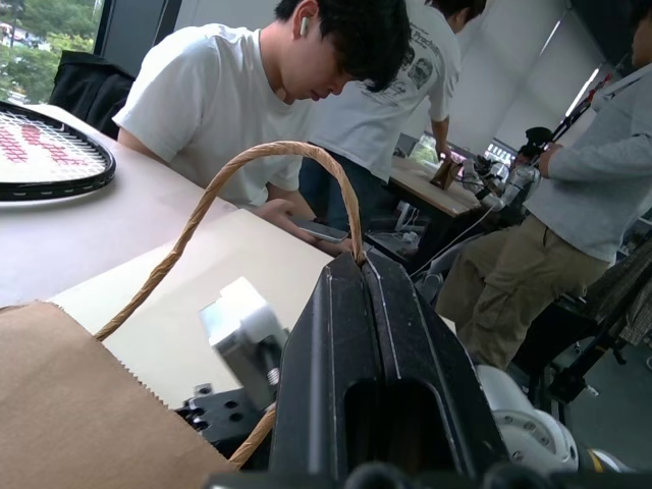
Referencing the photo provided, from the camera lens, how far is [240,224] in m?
0.631

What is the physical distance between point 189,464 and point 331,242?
2.361 feet

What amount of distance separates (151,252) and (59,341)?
31.5 centimetres

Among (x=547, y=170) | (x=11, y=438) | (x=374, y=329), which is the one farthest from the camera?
(x=547, y=170)

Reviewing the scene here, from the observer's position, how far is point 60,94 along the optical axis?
34.83 inches

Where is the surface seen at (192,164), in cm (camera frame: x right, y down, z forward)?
(-26.1, -15.2, 76.0)

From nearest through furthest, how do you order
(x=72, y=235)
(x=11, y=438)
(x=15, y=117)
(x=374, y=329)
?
1. (x=374, y=329)
2. (x=11, y=438)
3. (x=72, y=235)
4. (x=15, y=117)

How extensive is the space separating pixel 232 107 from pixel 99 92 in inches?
11.72

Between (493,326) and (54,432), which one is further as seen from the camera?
(493,326)

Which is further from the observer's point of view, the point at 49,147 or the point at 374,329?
the point at 49,147

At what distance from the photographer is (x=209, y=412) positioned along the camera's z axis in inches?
7.03

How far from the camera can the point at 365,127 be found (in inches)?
51.27

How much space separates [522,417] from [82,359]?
247 millimetres

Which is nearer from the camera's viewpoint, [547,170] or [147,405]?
[147,405]

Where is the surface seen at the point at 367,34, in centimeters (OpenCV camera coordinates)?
(5.9, -32.4, 61.3)

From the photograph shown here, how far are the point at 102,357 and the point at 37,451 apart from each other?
3.9 centimetres

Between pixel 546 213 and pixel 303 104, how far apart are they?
0.749 meters

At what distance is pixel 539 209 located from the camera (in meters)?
1.137

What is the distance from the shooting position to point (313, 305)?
7.2 cm

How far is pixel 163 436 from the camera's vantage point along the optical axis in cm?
13.9

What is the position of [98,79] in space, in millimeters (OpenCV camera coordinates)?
(-475, -338, 811)

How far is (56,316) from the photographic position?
0.164m

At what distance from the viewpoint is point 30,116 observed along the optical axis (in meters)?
0.579
